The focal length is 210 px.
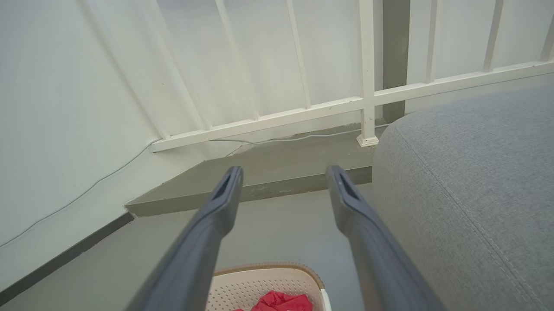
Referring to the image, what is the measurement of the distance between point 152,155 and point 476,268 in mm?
969

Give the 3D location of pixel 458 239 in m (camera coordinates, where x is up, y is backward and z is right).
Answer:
(-0.090, -0.218, 0.192)

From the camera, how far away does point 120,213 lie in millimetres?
840

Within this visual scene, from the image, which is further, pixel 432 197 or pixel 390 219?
pixel 390 219

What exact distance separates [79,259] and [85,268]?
0.074 m

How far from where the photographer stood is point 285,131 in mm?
999

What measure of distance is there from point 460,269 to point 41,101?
1.026m

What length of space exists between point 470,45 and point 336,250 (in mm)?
776

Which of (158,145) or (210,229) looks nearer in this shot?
(210,229)

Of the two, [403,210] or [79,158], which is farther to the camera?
[79,158]

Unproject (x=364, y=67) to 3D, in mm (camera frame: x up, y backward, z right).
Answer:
(272, -650, 270)

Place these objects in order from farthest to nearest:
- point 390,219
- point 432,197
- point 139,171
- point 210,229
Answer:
1. point 139,171
2. point 390,219
3. point 432,197
4. point 210,229

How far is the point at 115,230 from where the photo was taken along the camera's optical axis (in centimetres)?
83.9

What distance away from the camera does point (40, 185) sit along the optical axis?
2.136 ft

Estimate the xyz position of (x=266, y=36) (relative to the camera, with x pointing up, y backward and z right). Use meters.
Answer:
(0.474, -0.836, -0.042)

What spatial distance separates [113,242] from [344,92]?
1.119 m

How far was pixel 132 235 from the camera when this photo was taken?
793 mm

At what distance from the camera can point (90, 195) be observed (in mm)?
752

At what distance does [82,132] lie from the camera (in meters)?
0.692

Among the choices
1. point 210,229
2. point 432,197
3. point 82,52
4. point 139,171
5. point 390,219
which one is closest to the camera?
point 210,229

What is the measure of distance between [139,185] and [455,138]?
39.48 inches

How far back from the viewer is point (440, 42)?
630 millimetres

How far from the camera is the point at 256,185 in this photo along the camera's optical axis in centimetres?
74.8
